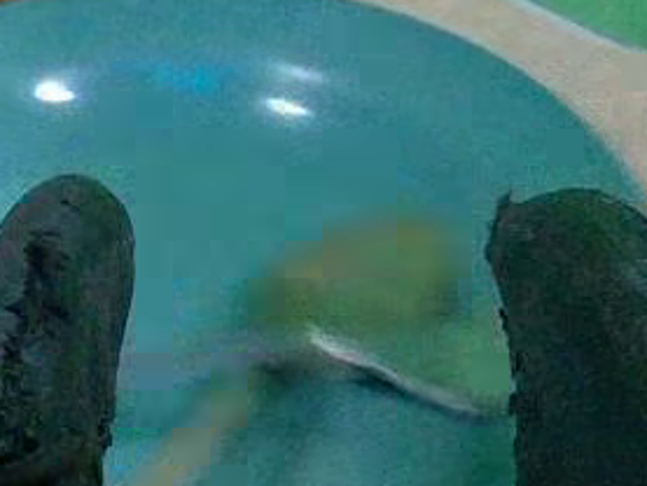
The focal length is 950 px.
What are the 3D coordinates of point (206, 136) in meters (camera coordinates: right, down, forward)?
(-0.031, -0.028, 0.248)

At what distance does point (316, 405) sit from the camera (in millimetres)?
184

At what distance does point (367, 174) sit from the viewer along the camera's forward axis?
22.9 cm

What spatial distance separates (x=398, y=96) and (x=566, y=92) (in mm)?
70

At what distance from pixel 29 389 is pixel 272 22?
20.1 centimetres

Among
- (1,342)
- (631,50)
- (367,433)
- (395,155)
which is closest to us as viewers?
(1,342)

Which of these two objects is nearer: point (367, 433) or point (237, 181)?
point (367, 433)

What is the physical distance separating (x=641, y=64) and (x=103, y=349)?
24.0 cm

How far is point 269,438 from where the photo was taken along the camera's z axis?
7.05 inches

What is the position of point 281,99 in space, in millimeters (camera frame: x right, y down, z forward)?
(-11, -38, 247)

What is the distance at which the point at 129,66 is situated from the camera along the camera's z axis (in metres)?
0.26

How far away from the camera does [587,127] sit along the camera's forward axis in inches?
8.80

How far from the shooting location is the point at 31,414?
0.07 meters

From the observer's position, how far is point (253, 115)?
0.25 meters

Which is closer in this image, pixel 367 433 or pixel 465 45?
pixel 367 433

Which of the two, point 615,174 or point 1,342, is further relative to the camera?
point 615,174

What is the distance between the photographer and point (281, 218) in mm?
227

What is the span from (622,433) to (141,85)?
20.4cm

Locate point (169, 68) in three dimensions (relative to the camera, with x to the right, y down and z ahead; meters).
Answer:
(-0.042, -0.048, 0.255)

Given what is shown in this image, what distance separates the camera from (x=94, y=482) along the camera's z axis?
0.08 m

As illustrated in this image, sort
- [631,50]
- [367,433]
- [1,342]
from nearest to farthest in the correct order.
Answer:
[1,342], [367,433], [631,50]

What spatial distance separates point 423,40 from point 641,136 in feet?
0.22
